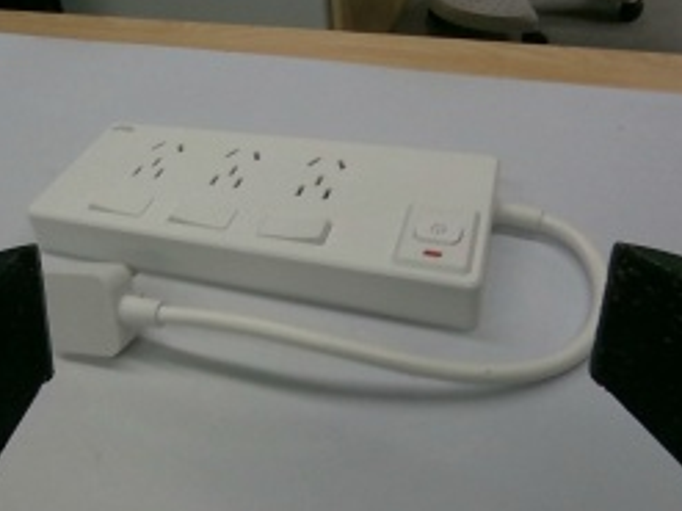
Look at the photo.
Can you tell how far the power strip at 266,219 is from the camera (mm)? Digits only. 258
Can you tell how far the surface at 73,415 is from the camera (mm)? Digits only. 218
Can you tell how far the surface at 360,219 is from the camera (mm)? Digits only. 257
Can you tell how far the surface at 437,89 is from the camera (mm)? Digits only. 382
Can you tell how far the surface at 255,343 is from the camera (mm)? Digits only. 240
